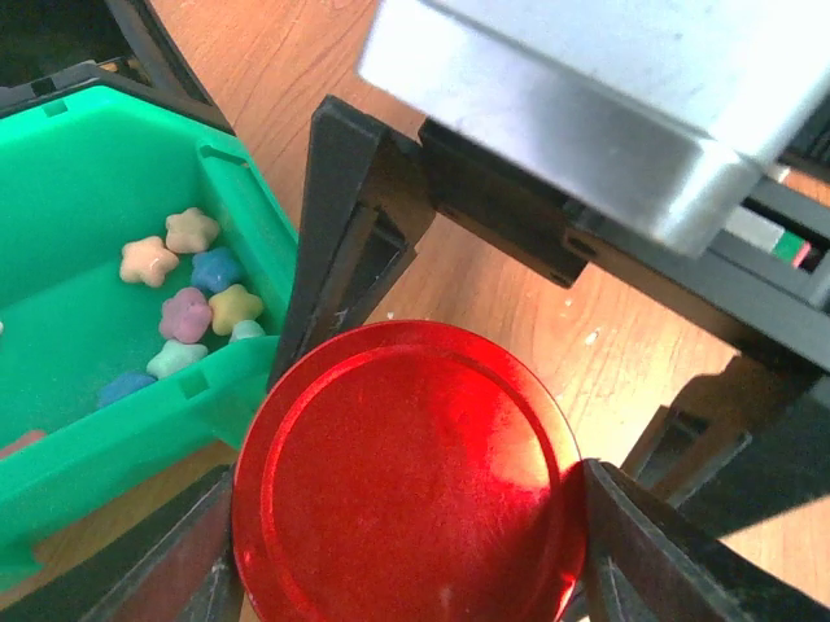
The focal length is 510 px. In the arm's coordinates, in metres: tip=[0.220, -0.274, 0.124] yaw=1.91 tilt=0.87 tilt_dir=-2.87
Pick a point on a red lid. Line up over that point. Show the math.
Red lid: at (407, 489)
Going straight down, the gripper lands at: (414, 496)
Offset right in the picture: about -0.001 m
Offset up in the picture: about 0.000 m
Picture right, in the arm's axes = (cos(yaw), sin(yaw)) = (cos(1.91), sin(1.91)) = (-0.333, 0.943)
Picture up, in the arm's axes = (-sin(yaw), cos(yaw)) = (-0.943, -0.333)
Move = offset right * picture right + offset up * picture up = -0.001 * (-0.333, 0.943) + 0.000 * (-0.943, -0.333) = (0.000, -0.001) m
Target = tip + move = (0.220, -0.274) + (0.000, -0.001) = (0.220, -0.275) m
Length of the move = sqrt(0.000^2 + (-0.001)^2) = 0.001 m
Lined up before the move (within 0.02 m)? 0.001 < 0.02, so yes
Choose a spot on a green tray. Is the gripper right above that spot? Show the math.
Green tray: at (99, 162)
Going straight down, the gripper lands at: (414, 496)
Offset right in the picture: about -0.114 m
Offset up in the picture: about 0.121 m
Picture right, in the arm's axes = (cos(yaw), sin(yaw)) = (cos(1.91), sin(1.91)) = (-0.333, 0.943)
Picture up, in the arm's axes = (-sin(yaw), cos(yaw)) = (-0.943, -0.333)
Move = offset right * picture right + offset up * picture up = -0.114 * (-0.333, 0.943) + 0.121 * (-0.943, -0.333) = (-0.076, -0.148) m
Target = tip + move = (0.220, -0.274) + (-0.076, -0.148) = (0.144, -0.422) m
Length of the move = sqrt((-0.076)^2 + (-0.148)^2) = 0.166 m
Lined up (within 0.02 m)? 0.166 >= 0.02, so no
